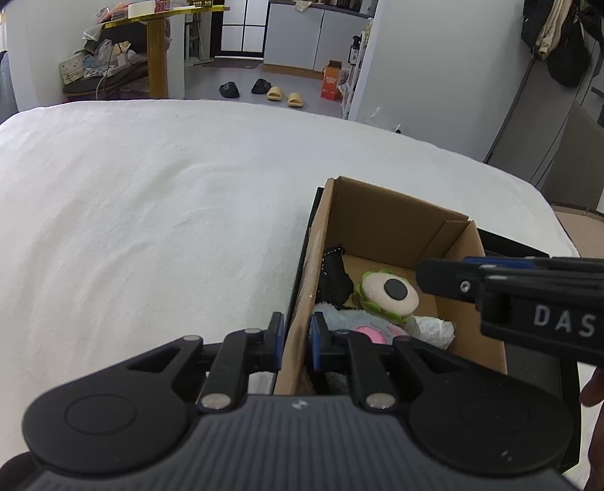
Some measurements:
**Question:** Check which of the surface at column 93, row 201 and the green-and-cream plush eye @ column 388, row 293 is farther from the camera.
**Answer:** the surface at column 93, row 201

**Question:** Is it the case that the cardboard box @ column 381, row 211 lies farther from the camera than the surface at column 110, row 204?
**Answer:** no

**Question:** Is it the case that the surface at column 312, row 71 lies farther from the camera than the surface at column 425, row 125?
**Answer:** yes

**Question:** Judging from the image, how far is the green-and-cream plush eye @ column 388, row 293 from the surface at column 312, row 71, in centimetres?
**Answer:** 261.0 cm

**Question:** Distance between the cardboard box @ column 381, row 211 and the surface at column 224, row 34 please
Measure in centimetres.
**Answer:** 323.4 cm

**Question:** Answer this for the image: the surface at column 502, row 292 closer to the camera than the surface at column 425, row 114?
**Answer:** yes

**Question:** how far away is the surface at column 425, row 125 from the surface at column 425, row 114
Measure in centimetres.
**Answer:** 6.7 cm

